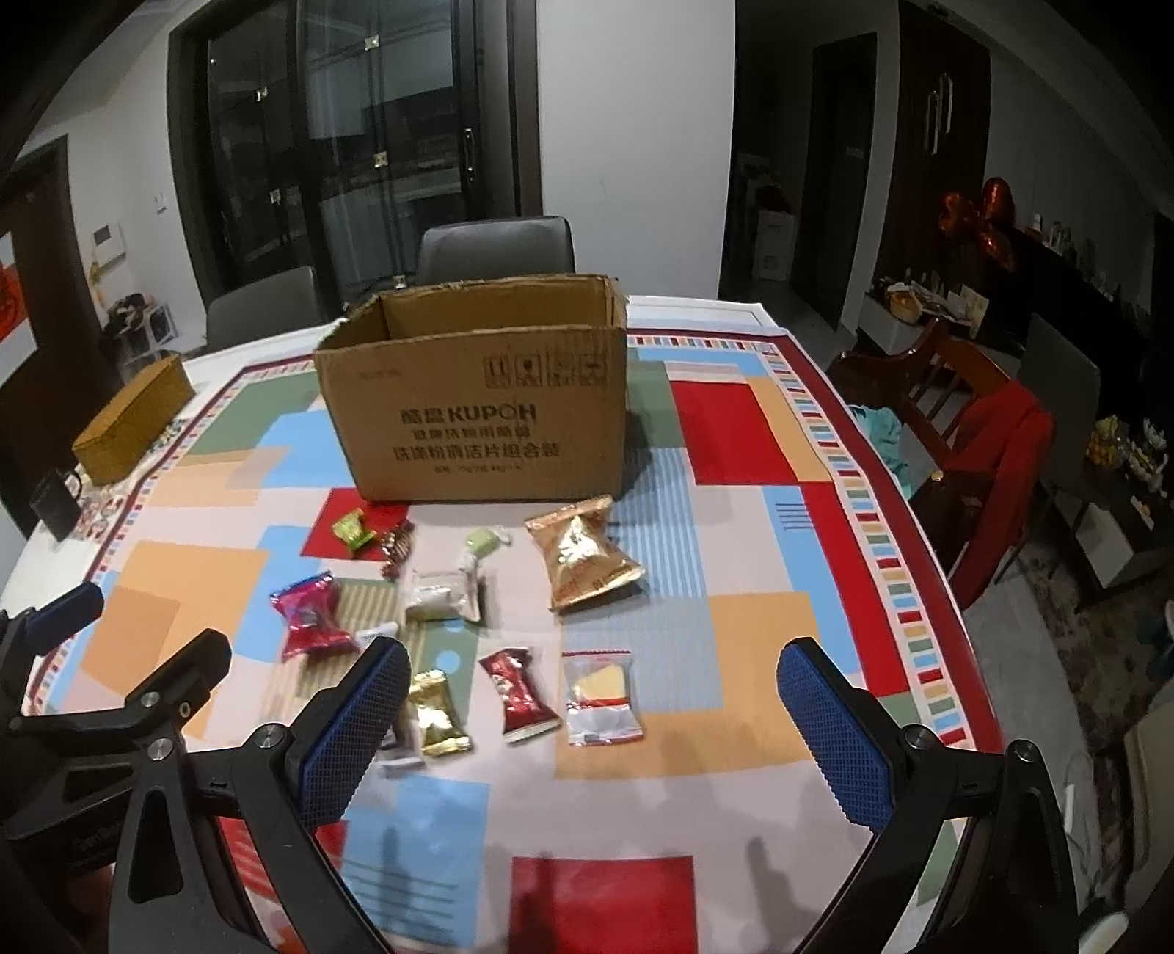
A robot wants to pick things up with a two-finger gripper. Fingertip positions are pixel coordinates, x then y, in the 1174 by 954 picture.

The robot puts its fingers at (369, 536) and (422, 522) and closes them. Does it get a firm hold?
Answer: No

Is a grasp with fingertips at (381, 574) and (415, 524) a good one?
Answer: No

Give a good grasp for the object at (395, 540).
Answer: [[375, 550], [419, 549]]

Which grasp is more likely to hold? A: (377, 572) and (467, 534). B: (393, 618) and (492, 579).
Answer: B

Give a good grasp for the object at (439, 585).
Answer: [[391, 602], [501, 597]]

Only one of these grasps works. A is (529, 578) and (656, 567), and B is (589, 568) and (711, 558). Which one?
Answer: A

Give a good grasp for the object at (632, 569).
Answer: [[531, 568], [624, 546]]

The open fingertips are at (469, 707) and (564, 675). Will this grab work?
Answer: Yes

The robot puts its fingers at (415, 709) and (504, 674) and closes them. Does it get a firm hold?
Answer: No

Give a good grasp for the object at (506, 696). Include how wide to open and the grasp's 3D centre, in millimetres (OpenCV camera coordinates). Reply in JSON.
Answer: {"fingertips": [[484, 705], [553, 682]], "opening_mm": 45, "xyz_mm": [-46, 115, 257]}

